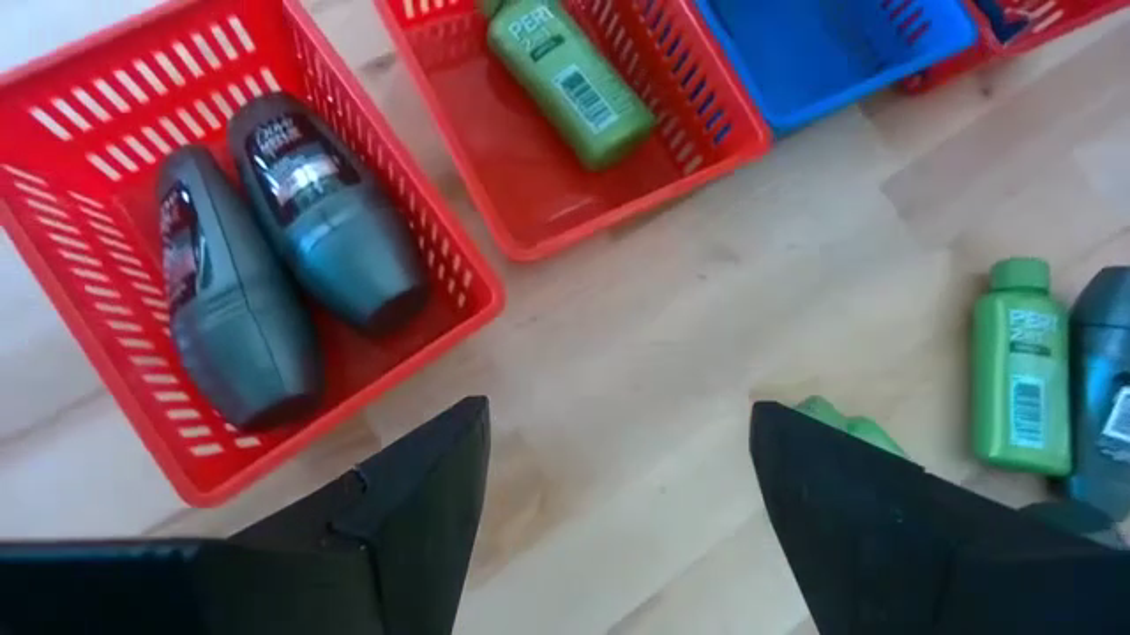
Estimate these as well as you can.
What would the green PERT bottle located at (x=1021, y=408) measure tip to tip? Reply in plain English.
I'd guess 9.7 cm.
Does the small bottle located at (x=244, y=343) or the green PERT bottle located at (x=1021, y=408) sit farther from the camera? Reply in plain English.
Looks like the green PERT bottle.
